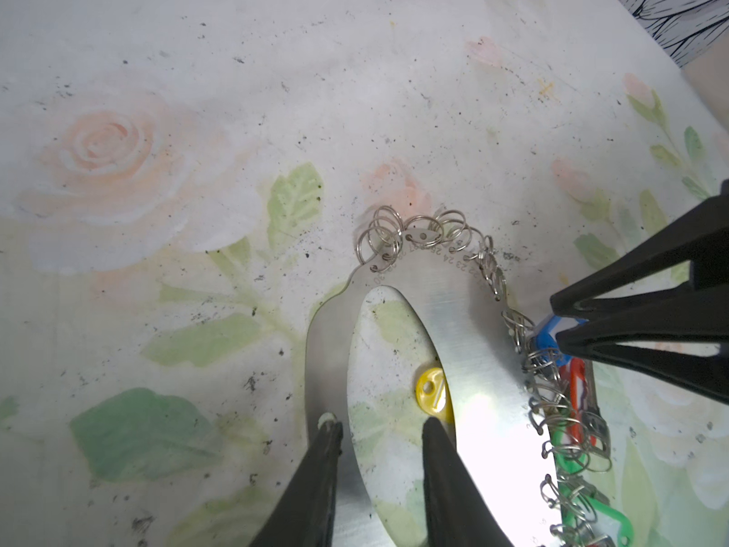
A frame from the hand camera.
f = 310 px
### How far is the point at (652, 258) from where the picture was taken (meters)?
The point at (652, 258) sits about 0.126 m away.

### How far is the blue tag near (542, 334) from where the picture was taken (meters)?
The blue tag near (542, 334) sits about 0.182 m away.

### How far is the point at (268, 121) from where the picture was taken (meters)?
The point at (268, 121) sits about 0.185 m away.

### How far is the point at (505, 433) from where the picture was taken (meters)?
The point at (505, 433) sits about 0.162 m away.

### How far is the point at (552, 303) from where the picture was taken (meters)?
The point at (552, 303) sits about 0.157 m away.

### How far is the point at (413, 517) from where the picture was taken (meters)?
The point at (413, 517) sits about 0.143 m away.

